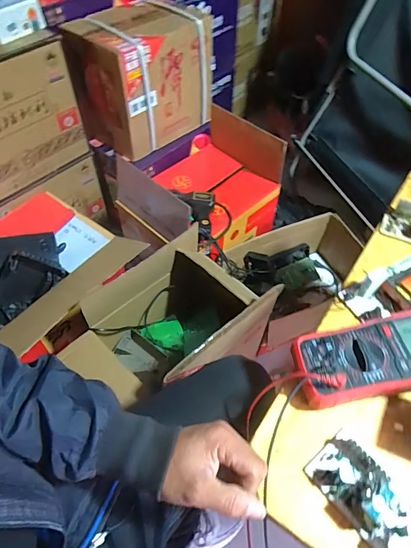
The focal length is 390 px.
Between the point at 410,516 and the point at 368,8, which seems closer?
the point at 410,516

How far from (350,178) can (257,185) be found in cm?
34.7

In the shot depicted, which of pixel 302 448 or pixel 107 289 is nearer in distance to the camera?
pixel 302 448

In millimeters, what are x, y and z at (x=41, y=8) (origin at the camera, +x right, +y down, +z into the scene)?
(-361, -583, 860)

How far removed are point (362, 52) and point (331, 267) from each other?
0.623 m

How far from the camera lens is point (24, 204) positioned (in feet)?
3.333

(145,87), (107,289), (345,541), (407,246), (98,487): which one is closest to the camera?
(345,541)

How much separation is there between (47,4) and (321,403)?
103.0 centimetres

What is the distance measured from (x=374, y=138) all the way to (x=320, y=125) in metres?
0.184

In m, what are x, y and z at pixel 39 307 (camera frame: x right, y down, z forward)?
(-0.345, 0.071, 0.804)

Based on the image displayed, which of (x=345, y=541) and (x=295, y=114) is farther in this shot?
(x=295, y=114)

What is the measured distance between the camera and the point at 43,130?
38.42 inches

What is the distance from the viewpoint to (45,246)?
0.926 m

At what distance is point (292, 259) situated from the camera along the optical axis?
1.195m

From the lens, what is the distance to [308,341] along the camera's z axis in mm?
470

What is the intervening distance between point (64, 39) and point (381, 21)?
0.820 metres

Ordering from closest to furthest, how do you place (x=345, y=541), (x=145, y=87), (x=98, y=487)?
(x=345, y=541) → (x=98, y=487) → (x=145, y=87)

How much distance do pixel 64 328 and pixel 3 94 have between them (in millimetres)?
558

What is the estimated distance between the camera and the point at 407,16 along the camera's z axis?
1011 millimetres

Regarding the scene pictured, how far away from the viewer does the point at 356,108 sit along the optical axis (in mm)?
1094

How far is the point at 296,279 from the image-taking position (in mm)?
1155

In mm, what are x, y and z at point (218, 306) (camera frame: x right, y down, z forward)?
(35, 84, 997)

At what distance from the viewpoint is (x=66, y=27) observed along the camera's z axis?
92.1 cm
